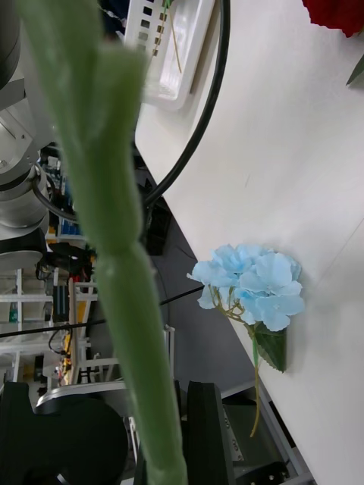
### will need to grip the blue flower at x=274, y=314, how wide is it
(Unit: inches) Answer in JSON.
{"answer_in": 1.4}

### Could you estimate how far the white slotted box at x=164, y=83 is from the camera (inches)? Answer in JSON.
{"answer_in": 29.1}

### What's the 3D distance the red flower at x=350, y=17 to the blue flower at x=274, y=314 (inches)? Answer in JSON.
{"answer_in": 10.1}

